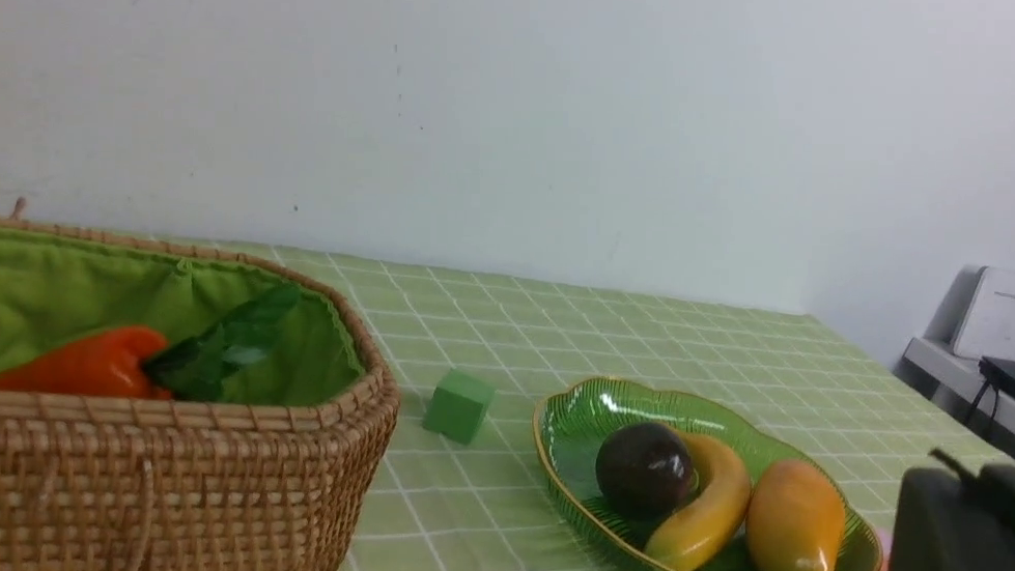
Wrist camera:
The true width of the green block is 36mm.
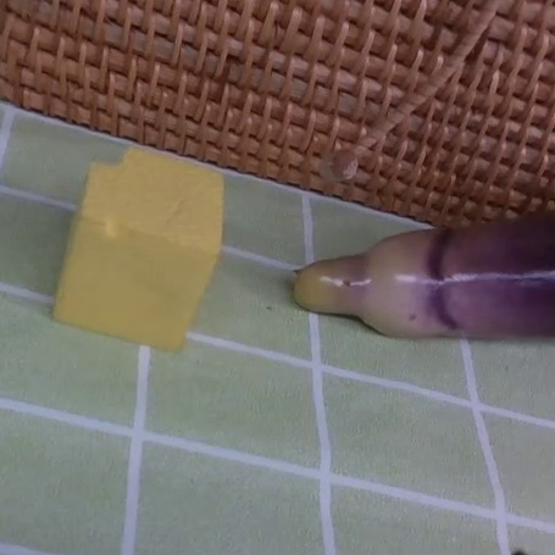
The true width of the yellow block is 35mm.
